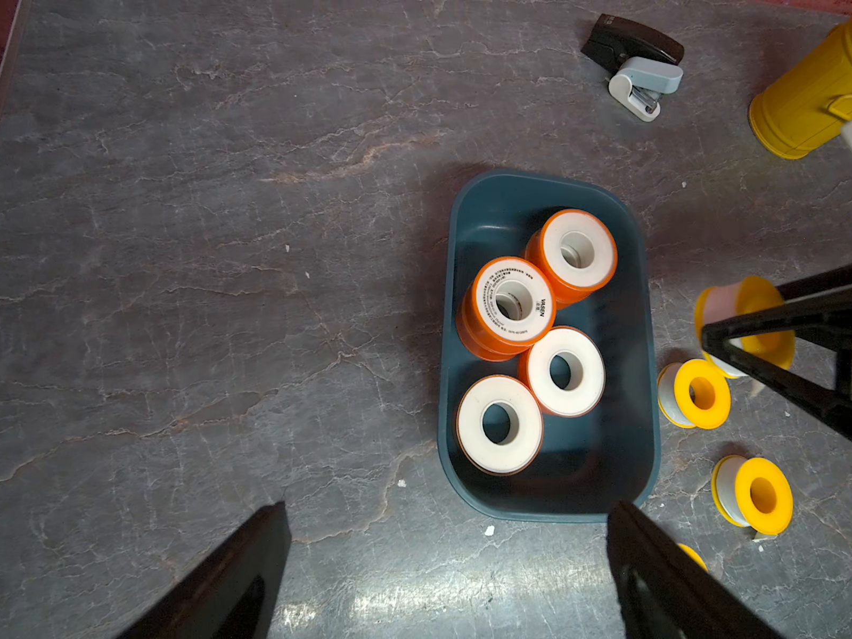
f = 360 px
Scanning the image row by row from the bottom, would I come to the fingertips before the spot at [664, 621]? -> No.
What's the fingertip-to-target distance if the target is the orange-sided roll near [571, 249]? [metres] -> That's about 0.272 m.
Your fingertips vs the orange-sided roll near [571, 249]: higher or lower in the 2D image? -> In the 2D image, the fingertips appear lower than the orange-sided roll near [571, 249].
